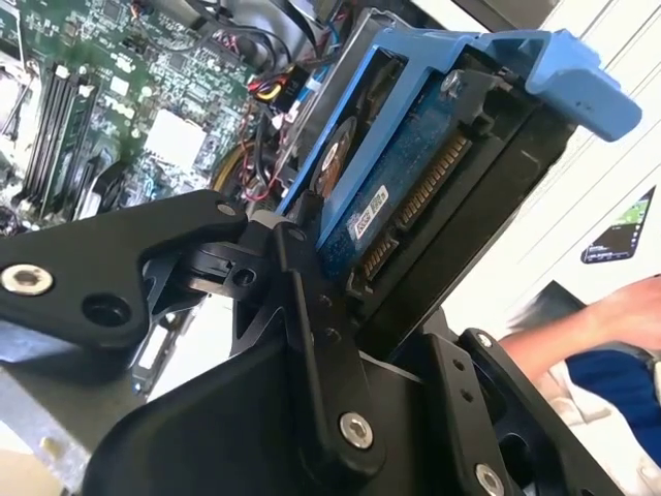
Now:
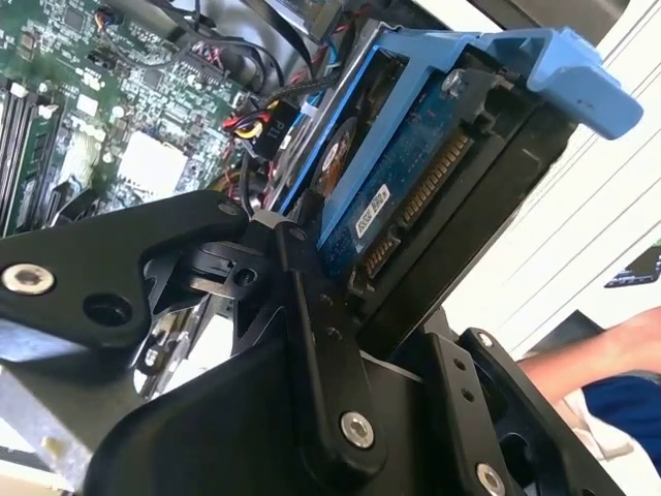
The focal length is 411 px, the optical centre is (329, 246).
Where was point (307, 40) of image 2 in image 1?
[313, 26]
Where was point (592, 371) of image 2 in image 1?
[574, 344]
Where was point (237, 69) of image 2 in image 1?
[250, 55]
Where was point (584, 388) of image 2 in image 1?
[567, 360]
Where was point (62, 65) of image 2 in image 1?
[99, 50]
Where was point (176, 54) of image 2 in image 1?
[198, 41]
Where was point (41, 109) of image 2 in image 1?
[82, 88]
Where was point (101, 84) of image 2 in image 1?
[132, 67]
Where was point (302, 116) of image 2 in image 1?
[308, 92]
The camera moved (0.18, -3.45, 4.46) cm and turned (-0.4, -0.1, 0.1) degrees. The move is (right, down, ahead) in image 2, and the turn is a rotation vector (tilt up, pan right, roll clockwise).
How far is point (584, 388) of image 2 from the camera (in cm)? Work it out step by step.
Same point in image 1: (567, 360)
Lens distortion: small
With the camera's turn undone = (567, 360) rotated by (0.4, 0.1, -0.1) degrees = (568, 357)
Shift in y = 357 - 388 = -31 px
Pixels from centre = 357 - 246 = 111 px
Depth = (focal length * move down - pixels from centre * move ahead) / shift = (411 * (-3.45) - 111 * 4.46) / (-31) = (-1417.95 - 495.06) / (-31) = -1913.01 / (-31) = 61.7 cm
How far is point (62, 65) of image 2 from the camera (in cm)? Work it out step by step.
Same point in image 1: (99, 50)
Lens distortion: small
With the camera's turn undone = (99, 50) rotated by (0.4, 0.1, -0.1) degrees = (99, 47)
Shift in x = 99 - 62 = 37 px
Pixels from centre = 99 - 329 = -230 px
Depth = (focal length * move right - pixels from centre * move ahead) / shift = (411 * 0.18 - (-230) * 4.46) / 37 = (73.98 - (-1025.8)) / 37 = 1099.78 / 37 = 29.7 cm
